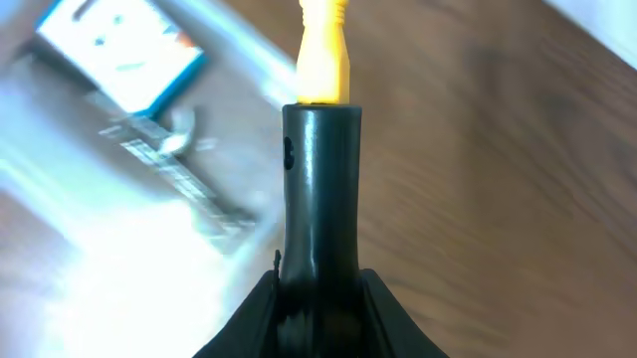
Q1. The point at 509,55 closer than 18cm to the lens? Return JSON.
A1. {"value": false}

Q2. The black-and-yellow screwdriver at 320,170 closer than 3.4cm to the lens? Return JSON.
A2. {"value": false}

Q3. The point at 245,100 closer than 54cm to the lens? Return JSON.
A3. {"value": true}

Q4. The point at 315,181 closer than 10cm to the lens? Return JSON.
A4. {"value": true}

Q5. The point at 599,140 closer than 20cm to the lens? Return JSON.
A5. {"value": false}

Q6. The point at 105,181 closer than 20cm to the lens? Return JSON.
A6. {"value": false}

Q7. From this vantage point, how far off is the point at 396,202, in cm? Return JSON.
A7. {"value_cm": 32.5}

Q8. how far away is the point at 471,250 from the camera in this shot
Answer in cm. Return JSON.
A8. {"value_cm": 32.5}

